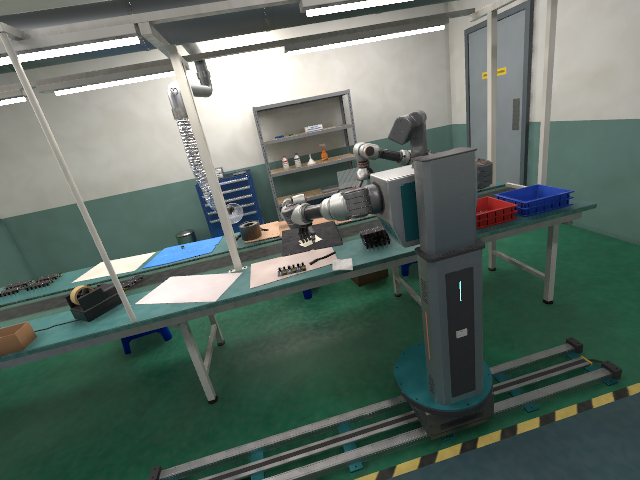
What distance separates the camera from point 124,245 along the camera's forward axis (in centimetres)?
444.0

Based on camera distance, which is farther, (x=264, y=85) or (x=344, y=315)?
(x=264, y=85)

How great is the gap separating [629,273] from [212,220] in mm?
4034

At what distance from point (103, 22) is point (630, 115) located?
347.8cm

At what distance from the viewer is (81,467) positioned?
1.691 m

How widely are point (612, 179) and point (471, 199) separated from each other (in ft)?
8.597

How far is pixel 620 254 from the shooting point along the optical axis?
2.609m

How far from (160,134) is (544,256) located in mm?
4407

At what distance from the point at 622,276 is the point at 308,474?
253.2 centimetres

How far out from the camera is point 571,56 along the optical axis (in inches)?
112.58

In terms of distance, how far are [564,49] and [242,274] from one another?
3417 millimetres

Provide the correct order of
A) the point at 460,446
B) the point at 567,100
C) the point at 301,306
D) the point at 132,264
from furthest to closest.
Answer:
the point at 567,100 > the point at 301,306 > the point at 132,264 > the point at 460,446

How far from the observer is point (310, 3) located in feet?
4.240

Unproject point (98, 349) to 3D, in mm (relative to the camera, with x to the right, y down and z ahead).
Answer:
(-1851, 915, 2716)

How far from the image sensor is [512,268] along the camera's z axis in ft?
8.887

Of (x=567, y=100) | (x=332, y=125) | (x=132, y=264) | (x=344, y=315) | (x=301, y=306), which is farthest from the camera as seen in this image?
(x=332, y=125)

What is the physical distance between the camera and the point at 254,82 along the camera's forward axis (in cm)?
412.2

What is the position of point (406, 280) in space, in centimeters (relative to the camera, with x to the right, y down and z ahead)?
(75.6, 35.4, 284.2)

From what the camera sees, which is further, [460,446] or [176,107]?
[176,107]

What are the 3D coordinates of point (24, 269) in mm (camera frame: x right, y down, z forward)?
(-3843, 384, 4227)

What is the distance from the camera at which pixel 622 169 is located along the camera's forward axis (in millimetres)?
2671

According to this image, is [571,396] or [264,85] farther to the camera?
[264,85]

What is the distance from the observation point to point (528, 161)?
3588 mm
